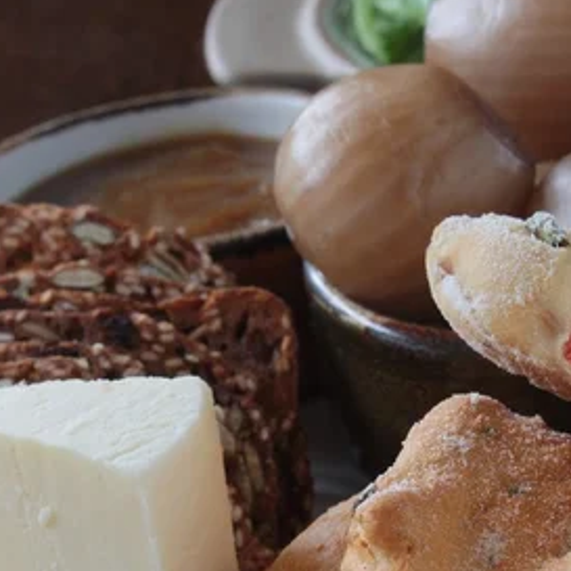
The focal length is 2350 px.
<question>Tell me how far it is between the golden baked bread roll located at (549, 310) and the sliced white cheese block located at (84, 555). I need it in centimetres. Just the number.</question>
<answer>8.7</answer>
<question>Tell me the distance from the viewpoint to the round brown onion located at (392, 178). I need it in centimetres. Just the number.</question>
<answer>43.2</answer>
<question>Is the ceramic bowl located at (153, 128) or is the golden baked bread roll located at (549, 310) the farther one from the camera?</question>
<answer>ceramic bowl</answer>
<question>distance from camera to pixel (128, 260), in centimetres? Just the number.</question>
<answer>46.6</answer>
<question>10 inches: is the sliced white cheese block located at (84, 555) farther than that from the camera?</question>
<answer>yes</answer>
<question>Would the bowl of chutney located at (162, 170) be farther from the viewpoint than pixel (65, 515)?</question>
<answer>yes</answer>
